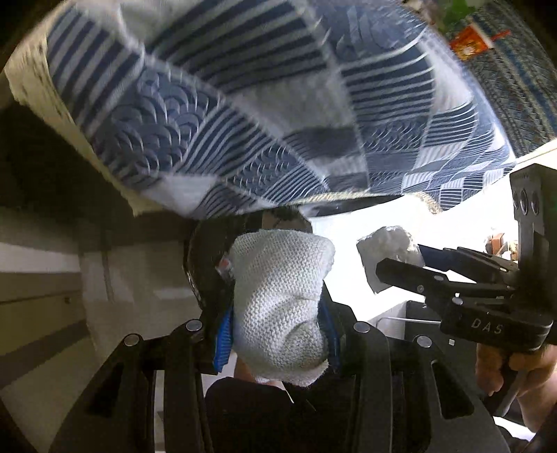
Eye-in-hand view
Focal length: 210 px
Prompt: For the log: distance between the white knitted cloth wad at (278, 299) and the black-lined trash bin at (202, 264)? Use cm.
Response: Around 29.8 centimetres.

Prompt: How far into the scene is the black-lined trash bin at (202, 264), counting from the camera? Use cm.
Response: Around 35.3 centimetres.

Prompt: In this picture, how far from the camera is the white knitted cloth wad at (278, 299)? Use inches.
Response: Around 3.4 inches.

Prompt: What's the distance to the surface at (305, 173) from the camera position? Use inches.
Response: Around 11.1 inches.

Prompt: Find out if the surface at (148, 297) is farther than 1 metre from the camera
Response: No.

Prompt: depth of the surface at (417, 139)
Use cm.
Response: Around 17.8 centimetres.

